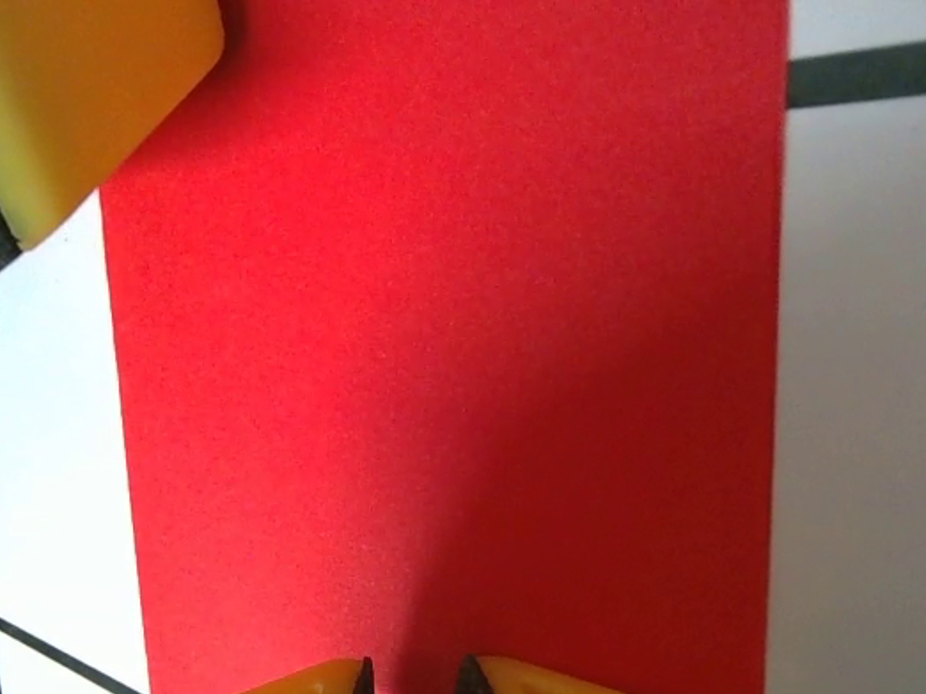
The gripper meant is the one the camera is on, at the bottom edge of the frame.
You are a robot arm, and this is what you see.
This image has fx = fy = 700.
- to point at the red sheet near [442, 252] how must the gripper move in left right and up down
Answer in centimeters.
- 0.2 cm to the right and 5.5 cm up
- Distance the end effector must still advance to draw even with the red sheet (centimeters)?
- 1.4 cm
